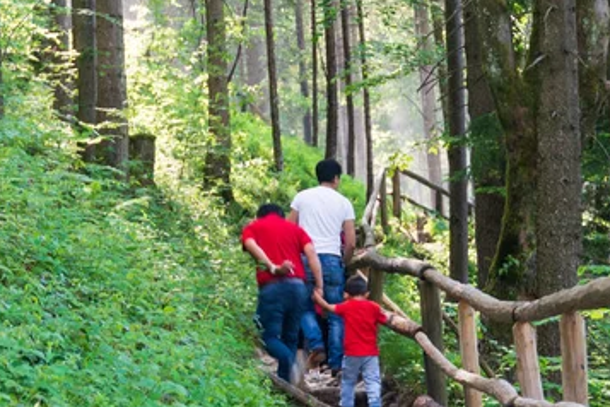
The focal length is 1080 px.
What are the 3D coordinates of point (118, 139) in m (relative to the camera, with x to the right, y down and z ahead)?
(-2.75, -0.95, 15.98)

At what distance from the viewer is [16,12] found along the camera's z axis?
1623cm

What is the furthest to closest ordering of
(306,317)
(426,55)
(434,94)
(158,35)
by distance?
(434,94) → (158,35) → (426,55) → (306,317)

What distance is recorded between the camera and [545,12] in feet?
31.9

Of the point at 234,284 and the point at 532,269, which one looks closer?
the point at 532,269

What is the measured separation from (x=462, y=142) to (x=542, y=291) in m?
4.56

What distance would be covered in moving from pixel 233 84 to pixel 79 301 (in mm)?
17143

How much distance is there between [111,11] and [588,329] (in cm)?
796

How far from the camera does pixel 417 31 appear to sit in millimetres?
35486

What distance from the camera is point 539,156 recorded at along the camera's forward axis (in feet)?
31.8

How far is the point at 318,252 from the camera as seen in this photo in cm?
1155

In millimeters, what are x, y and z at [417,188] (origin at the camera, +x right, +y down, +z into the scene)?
(8186, -1044, 79209)

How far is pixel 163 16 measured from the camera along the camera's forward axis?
24.5 meters

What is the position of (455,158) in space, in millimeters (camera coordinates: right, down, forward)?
(1966, -590, 14297)

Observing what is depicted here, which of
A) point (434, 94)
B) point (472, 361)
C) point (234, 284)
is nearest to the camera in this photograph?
point (472, 361)

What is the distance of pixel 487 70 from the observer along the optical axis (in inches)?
485

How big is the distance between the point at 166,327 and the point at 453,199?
520 cm

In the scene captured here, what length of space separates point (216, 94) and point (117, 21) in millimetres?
5538

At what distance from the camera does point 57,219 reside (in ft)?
34.9

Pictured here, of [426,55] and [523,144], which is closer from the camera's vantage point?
[523,144]

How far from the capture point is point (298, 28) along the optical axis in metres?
40.6

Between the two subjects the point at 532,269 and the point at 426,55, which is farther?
the point at 426,55

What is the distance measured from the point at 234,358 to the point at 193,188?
983 centimetres
